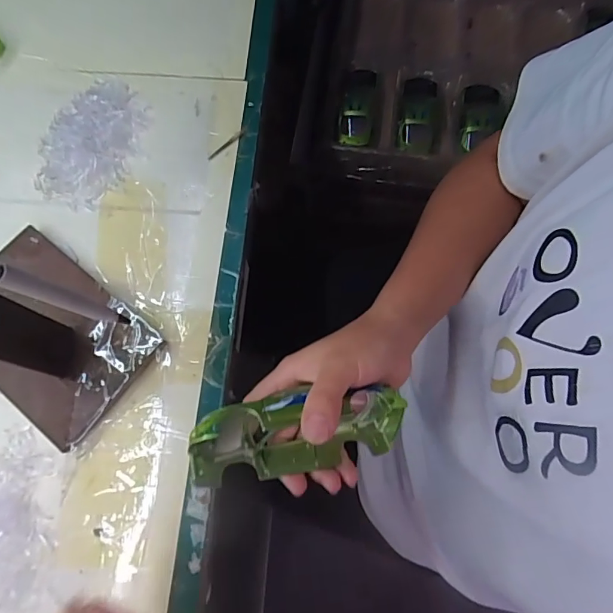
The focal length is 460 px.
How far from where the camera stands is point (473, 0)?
668 millimetres

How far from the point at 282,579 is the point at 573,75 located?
99.1 centimetres

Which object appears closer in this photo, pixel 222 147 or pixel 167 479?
pixel 167 479

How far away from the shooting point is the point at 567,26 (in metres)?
0.66

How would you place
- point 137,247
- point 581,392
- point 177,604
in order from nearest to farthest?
point 581,392, point 177,604, point 137,247

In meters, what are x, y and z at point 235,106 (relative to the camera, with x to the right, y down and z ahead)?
(-0.063, -0.177, 0.406)

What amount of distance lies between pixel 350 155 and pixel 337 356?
369mm

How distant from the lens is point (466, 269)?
35.6 centimetres

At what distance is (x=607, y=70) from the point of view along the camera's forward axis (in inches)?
10.62

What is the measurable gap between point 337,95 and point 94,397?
18.81 inches

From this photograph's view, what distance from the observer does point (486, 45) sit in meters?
0.65

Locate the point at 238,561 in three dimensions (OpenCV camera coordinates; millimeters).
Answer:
(-117, 439, 790)

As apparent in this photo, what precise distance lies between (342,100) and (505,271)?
36.8 centimetres

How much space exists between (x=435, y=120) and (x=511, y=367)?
40.7 cm

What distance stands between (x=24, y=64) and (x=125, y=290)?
0.25 metres

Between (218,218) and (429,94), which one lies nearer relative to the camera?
(218,218)

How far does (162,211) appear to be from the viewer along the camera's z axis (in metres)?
0.37

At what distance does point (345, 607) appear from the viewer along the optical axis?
93.4cm

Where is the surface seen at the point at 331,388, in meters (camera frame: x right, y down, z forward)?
(0.014, 0.046, 0.257)

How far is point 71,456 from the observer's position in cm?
31.9

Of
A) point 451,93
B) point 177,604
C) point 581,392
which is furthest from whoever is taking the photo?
point 451,93

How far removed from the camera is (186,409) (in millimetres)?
326

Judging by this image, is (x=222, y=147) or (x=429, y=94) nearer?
(x=222, y=147)
